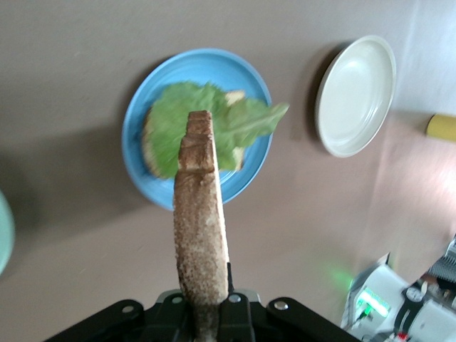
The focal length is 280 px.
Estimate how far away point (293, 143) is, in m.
0.466
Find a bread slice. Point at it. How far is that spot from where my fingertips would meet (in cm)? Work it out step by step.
Where the fingertips would meet: at (212, 278), depth ≈ 16.4 cm
Bread slice: at (200, 234), depth ≈ 10.2 cm
Forward = object depth - fingertip depth = 10.2 - 16.4 = -6.2 cm
Right of the fingertips ≈ -0.1 cm
Down from the fingertips ≈ -4.0 cm
Total distance = √(forward² + right² + down²) = √((-6.2)² + (-0.1)² + (-4.0)²) = 7.4 cm
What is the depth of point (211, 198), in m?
0.105
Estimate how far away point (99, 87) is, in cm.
28.1
